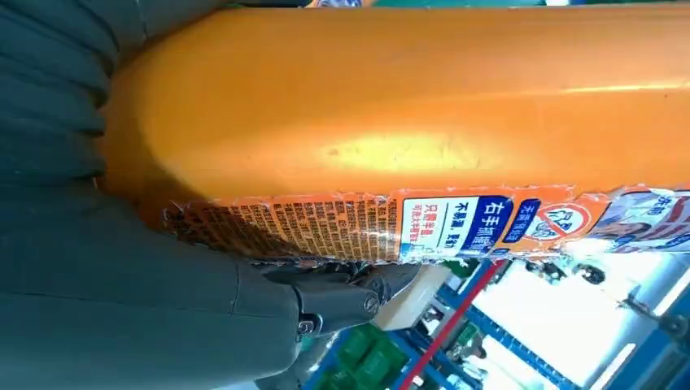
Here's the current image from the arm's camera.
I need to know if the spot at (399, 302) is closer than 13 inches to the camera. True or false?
false
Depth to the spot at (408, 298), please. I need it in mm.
809 millimeters
